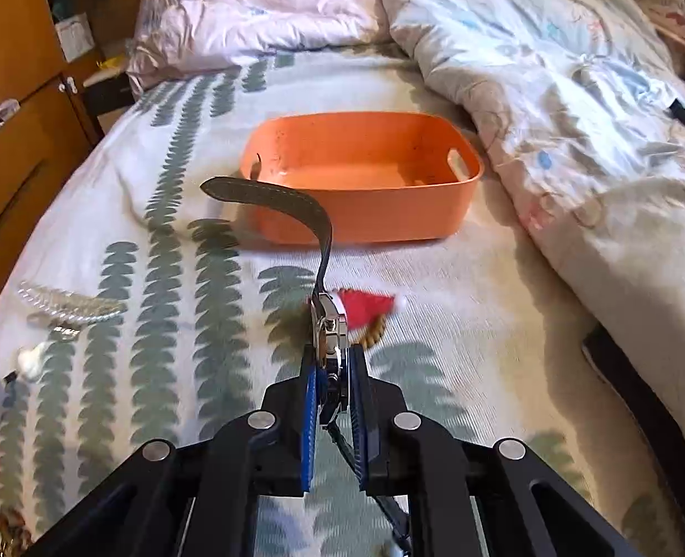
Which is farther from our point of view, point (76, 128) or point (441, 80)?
point (76, 128)

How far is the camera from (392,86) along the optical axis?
0.545 m

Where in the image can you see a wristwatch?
(331, 335)

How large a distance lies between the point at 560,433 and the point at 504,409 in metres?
0.050

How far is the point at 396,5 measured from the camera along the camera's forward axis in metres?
0.636

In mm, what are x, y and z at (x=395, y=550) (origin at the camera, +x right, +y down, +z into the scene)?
(31, 150, 145)

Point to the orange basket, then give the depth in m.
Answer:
[365, 208], 0.250 m

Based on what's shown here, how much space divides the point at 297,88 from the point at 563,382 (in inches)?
23.90

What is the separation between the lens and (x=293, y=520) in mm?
157

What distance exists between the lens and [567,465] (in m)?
0.169

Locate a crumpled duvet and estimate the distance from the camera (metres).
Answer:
(586, 97), 0.316 metres

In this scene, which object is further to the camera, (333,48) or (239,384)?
(333,48)

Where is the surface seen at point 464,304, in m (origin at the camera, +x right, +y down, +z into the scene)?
(0.094, 0.020, 0.255)

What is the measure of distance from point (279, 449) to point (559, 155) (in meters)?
0.352

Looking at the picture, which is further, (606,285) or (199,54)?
(199,54)

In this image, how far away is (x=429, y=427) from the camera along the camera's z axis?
7.3cm

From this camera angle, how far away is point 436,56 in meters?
0.498

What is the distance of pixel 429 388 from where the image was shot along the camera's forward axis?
21.2cm

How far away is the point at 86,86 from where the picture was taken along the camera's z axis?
103.8 centimetres

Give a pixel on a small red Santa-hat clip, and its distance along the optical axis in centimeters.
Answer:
(367, 305), 23.1 centimeters

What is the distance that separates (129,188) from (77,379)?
0.267m
